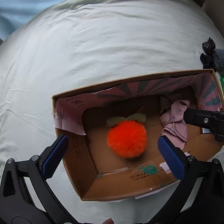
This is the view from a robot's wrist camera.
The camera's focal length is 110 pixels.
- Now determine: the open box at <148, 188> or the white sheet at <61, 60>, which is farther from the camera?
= white sheet
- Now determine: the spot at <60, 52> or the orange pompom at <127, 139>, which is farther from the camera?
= spot at <60, 52>
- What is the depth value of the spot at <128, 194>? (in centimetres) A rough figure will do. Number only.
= 12
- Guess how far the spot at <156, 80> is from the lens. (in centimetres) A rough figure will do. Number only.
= 15
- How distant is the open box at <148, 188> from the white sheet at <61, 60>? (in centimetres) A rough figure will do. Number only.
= 33
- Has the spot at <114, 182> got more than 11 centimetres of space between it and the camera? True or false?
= True
